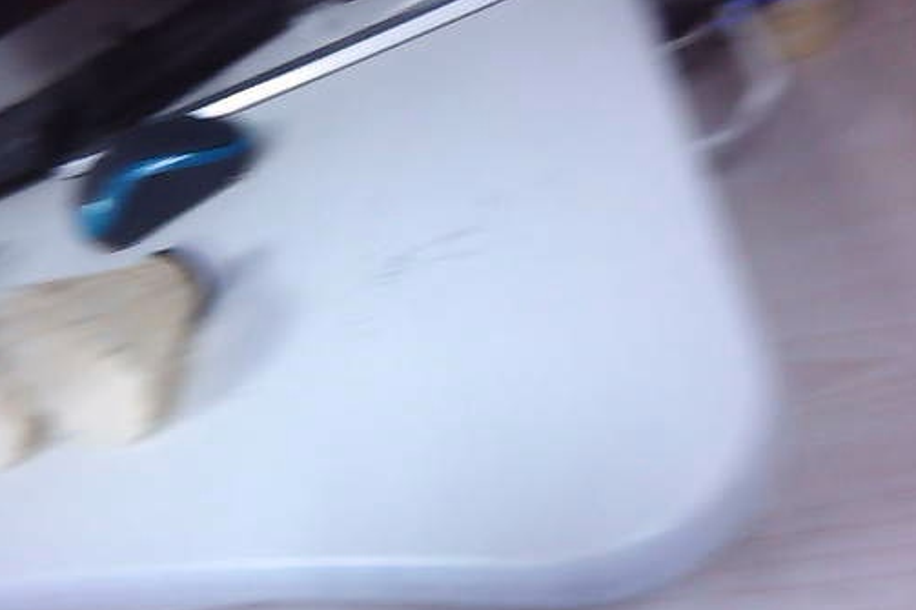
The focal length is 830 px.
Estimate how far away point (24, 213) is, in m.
0.515
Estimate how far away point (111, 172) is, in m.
0.386
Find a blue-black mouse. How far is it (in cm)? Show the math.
Location: (164, 164)
Edge pixels: (79, 218), (231, 124)
Apparent size = √((231 - 79)² + (218 - 124)²) = 179 px
Actual size ≈ 8.5 cm
Depth = focal length × actual size / apparent size = 830 × 8.5 / 179 = 39.4 cm
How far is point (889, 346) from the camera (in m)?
0.240
